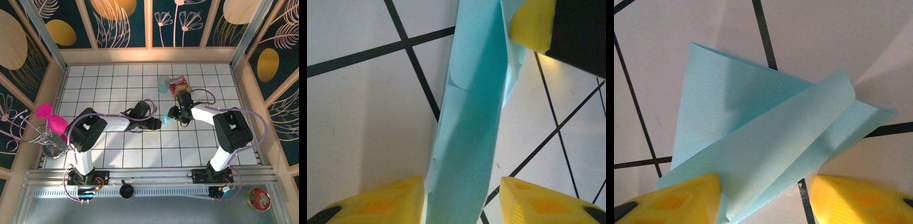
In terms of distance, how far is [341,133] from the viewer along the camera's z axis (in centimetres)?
7.8

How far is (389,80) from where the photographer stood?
0.090 meters

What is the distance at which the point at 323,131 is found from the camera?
0.246 ft

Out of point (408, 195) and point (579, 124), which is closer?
point (408, 195)

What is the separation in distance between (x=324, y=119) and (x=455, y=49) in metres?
0.071

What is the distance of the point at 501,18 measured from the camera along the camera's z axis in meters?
0.119

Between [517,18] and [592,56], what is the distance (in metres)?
0.047

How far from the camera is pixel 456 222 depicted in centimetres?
10.4

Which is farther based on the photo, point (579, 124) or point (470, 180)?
point (579, 124)

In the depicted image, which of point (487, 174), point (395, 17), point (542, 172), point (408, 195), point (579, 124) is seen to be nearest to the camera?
point (408, 195)

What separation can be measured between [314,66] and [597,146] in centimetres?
25.7

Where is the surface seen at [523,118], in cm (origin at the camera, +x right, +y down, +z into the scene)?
(4.9, 0.5, 14.3)

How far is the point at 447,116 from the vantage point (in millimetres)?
104

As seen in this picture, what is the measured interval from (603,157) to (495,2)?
0.213 metres

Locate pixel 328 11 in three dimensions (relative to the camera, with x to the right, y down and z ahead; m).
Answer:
(-0.050, -0.040, 0.077)

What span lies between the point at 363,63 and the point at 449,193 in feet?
0.244

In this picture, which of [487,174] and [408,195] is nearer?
[408,195]

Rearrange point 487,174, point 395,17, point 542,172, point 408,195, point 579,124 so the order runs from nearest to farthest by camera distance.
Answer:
point 408,195
point 395,17
point 487,174
point 542,172
point 579,124

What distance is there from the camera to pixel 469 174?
4.24 inches

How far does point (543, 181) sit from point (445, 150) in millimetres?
97

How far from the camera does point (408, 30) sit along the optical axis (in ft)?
0.313

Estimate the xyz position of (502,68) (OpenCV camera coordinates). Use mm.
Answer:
(27, -26, 117)

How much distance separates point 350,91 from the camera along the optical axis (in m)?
0.081
